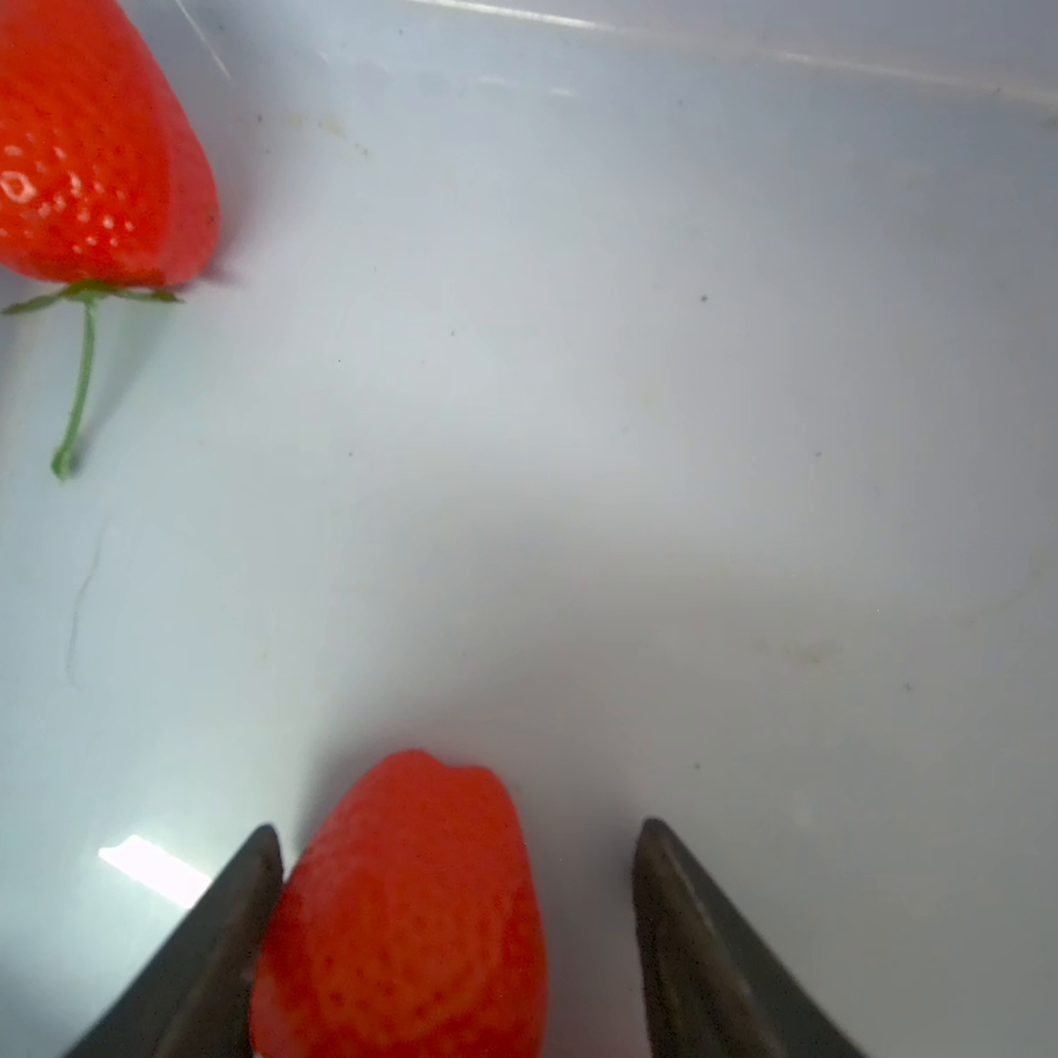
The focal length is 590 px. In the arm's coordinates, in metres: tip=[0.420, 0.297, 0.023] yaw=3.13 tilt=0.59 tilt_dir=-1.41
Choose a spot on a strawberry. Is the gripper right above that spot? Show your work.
Strawberry: pixel (400, 964)
Going straight down, the gripper lands at: (467, 860)
Offset right in the picture ≈ -0.005 m
Offset up in the picture ≈ -0.001 m
Picture right, in the arm's axes = (cos(yaw), sin(yaw)) = (cos(3.13), sin(3.13)) = (-1.000, 0.012)
Picture up, in the arm's axes = (-sin(yaw), cos(yaw)) = (-0.012, -1.000)
Move = offset right · picture right + offset up · picture up = -0.005 · (-1.000, 0.012) + (-0.001) · (-0.012, -1.000) = (0.005, 0.001) m
New position = tip + move = (0.420, 0.297) + (0.005, 0.001) = (0.425, 0.298) m
Distance to move = √(0.005² + 0.001²) = 0.005 m
Lined up (within 0.02 m)? 0.005 < 0.02, so yes
